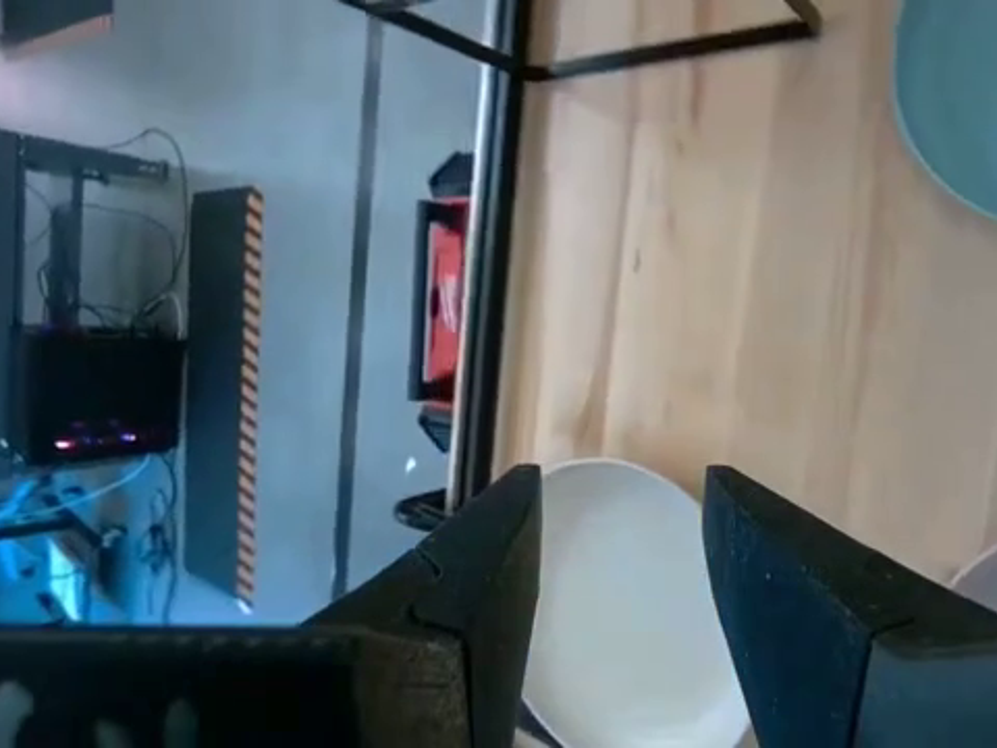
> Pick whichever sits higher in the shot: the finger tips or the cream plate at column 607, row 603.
the finger tips
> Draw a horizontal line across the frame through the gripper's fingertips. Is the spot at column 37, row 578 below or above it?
below
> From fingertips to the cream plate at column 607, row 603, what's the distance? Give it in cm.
36.6 cm
